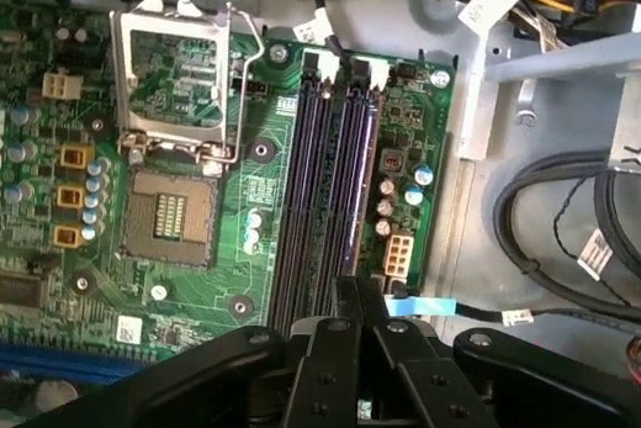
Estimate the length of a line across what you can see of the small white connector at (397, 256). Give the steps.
Actual size ≈ 2.1 cm
Endpoints: (393, 279), (402, 233)
Apparent size = sqrt((402 - 393)^2 + (279 - 233)^2) = 47 px
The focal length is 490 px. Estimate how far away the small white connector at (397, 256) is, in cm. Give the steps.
Depth = focal length * actual size / apparent size = 490 * 2.1 / 47 = 21.9 cm
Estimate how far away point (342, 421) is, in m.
0.078
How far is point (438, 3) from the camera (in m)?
0.221
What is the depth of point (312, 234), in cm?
21.8
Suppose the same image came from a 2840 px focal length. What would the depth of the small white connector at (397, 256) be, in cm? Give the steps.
Depth = focal length * actual size / apparent size = 2840 * 2.1 / 47 = 126.9 cm
